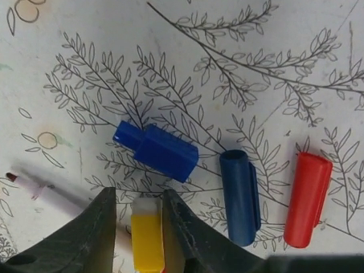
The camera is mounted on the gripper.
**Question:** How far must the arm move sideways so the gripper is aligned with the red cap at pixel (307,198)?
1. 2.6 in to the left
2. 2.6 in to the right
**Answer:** 2

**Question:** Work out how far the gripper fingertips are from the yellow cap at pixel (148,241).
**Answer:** 0.8 in

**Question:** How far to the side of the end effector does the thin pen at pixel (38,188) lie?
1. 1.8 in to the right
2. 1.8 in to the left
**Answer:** 2

